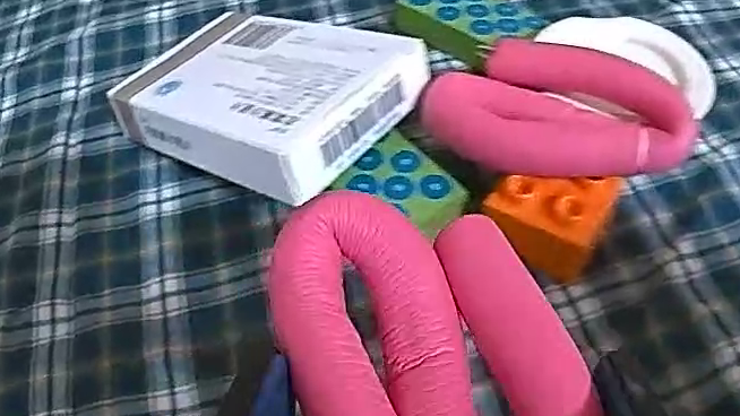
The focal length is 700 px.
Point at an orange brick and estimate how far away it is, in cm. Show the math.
Location: (552, 218)
Edge pixels: (498, 184), (601, 235)
Span in pixels = sqrt((601 - 498)^2 + (235 - 184)^2) = 115 px
True span: about 3.2 cm
Distance from the camera = focal length * true span / span in pixels = 700 * 3.2 / 115 = 19.5 cm
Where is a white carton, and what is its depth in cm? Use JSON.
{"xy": [264, 102], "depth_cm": 19.9}
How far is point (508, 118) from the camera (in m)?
0.203
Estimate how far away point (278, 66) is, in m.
0.218
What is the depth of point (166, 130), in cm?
21.6
